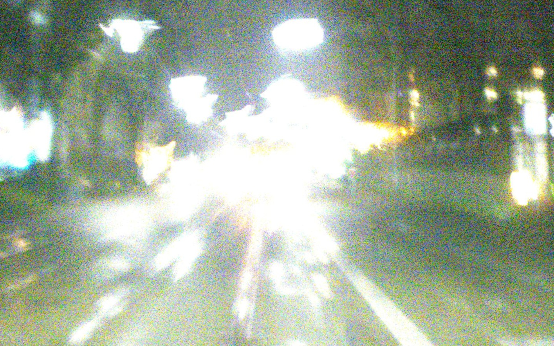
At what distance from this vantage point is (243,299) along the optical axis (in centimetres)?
1587

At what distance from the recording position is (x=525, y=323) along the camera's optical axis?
13070 millimetres

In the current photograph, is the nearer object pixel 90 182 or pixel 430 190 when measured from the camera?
pixel 430 190

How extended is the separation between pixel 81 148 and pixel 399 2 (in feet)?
77.0

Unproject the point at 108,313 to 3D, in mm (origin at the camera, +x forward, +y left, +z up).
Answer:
(14446, 1813, -1500)

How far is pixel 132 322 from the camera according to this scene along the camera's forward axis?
43.9 ft

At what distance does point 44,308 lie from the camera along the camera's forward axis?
14.8 meters

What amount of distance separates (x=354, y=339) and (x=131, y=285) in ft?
21.3

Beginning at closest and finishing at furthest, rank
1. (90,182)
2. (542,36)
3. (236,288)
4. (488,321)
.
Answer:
(488,321), (236,288), (542,36), (90,182)

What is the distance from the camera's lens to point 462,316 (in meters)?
14.0

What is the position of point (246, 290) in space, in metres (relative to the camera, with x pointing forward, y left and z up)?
(17.18, 0.40, -1.49)

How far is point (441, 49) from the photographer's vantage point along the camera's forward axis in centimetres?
5543

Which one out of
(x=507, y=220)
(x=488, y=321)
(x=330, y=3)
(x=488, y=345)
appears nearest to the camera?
(x=488, y=345)

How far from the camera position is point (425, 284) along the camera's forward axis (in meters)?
17.8

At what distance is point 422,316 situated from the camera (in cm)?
1404

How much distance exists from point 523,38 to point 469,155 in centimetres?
474

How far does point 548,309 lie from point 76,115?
53.9 m

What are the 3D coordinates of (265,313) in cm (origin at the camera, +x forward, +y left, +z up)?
(1442, 12, -151)

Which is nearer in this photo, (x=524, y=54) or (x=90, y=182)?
(x=524, y=54)

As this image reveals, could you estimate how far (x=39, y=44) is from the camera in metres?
55.2

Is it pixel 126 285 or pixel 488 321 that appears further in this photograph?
pixel 126 285

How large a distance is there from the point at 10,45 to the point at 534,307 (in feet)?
107

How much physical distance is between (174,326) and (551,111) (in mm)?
27861
